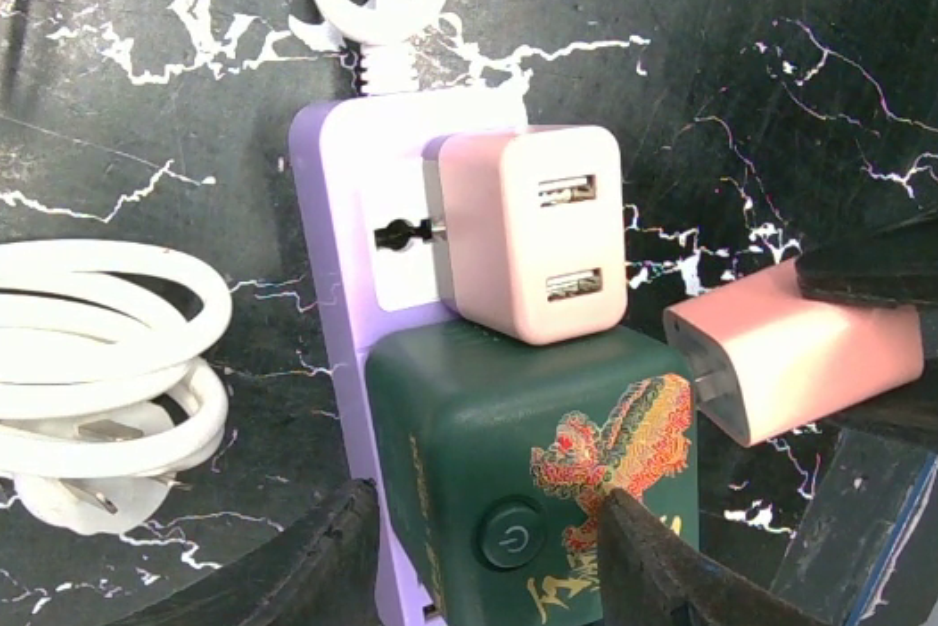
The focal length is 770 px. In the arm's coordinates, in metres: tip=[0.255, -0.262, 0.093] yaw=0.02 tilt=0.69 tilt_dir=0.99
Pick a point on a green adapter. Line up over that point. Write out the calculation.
Green adapter: at (526, 428)
Spot straight below the gripper: (481, 502)
Error right in the picture ≈ 0.005 m
Error up in the picture ≈ 0.017 m
Picture right, in the arm's axes = (cos(yaw), sin(yaw)) = (cos(0.02), sin(0.02)) = (1.000, 0.020)
Picture up, in the arm's axes = (-sin(yaw), cos(yaw)) = (-0.020, 1.000)
Move = error right × picture right + error up × picture up = 0.005 × (1.000, 0.020) + 0.017 × (-0.020, 1.000) = (0.005, 0.017) m
Goal = tip + move = (0.255, -0.262) + (0.005, 0.017) = (0.260, -0.245) m
Length of the move = √(0.005² + 0.017²) = 0.018 m
Already lined up (within 0.02 m)? 0.018 < 0.02, so yes
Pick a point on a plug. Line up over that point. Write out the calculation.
Plug: at (526, 188)
Spot straight below the gripper: (481, 502)
Error right in the picture ≈ 0.011 m
Error up in the picture ≈ 0.058 m
Picture right, in the arm's axes = (cos(yaw), sin(yaw)) = (cos(0.02), sin(0.02)) = (1.000, 0.020)
Picture up, in the arm's axes = (-sin(yaw), cos(yaw)) = (-0.020, 1.000)
Move = error right × picture right + error up × picture up = 0.011 × (1.000, 0.020) + 0.058 × (-0.020, 1.000) = (0.010, 0.058) m
Goal = tip + move = (0.255, -0.262) + (0.010, 0.058) = (0.265, -0.204) m
Length of the move = √(0.010² + 0.058²) = 0.059 m
Already lined up (within 0.02 m)? 0.059 ≥ 0.02, so no
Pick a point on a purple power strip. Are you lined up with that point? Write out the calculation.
Purple power strip: at (359, 140)
Spot straight below the gripper: (481, 502)
Error right in the picture ≈ -0.008 m
Error up in the picture ≈ 0.066 m
Picture right, in the arm's axes = (cos(yaw), sin(yaw)) = (cos(0.02), sin(0.02)) = (1.000, 0.020)
Picture up, in the arm's axes = (-sin(yaw), cos(yaw)) = (-0.020, 1.000)
Move = error right × picture right + error up × picture up = -0.008 × (1.000, 0.020) + 0.066 × (-0.020, 1.000) = (-0.009, 0.066) m
Goal = tip + move = (0.255, -0.262) + (-0.009, 0.066) = (0.246, -0.196) m
Length of the move = √((-0.009)² + 0.066²) = 0.067 m
Lined up (within 0.02 m)? 0.067 ≥ 0.02, so no
